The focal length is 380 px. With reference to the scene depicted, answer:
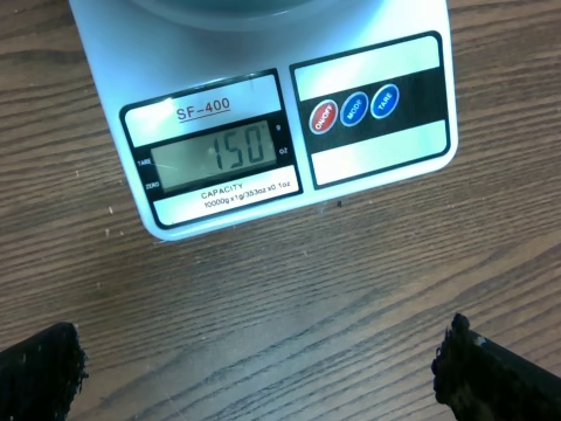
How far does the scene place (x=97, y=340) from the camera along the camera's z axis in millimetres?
189

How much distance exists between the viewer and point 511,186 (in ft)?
0.676

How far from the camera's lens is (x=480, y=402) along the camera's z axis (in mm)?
83

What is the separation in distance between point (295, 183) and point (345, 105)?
0.040 meters

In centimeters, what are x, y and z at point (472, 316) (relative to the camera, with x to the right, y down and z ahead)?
(10.8, 6.0, 21.6)

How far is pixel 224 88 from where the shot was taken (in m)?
0.157

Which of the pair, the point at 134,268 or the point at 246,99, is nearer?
the point at 246,99

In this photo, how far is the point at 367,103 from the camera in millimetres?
169

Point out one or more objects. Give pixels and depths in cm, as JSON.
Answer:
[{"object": "digital scale", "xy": [267, 105], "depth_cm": 16.2}, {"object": "white scale", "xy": [267, 129], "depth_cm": 16.5}]

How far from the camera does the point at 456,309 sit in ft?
0.701

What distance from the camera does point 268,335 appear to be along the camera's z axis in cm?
20.1

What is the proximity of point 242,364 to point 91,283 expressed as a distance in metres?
0.088

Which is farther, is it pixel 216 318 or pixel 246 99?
pixel 216 318

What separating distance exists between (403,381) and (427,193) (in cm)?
10.8

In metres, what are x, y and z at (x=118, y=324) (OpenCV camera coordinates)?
(-0.082, 0.058, 0.189)

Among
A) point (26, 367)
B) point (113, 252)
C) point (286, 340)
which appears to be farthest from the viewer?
point (286, 340)

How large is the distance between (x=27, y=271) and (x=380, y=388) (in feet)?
0.644

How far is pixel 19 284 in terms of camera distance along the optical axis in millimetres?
179
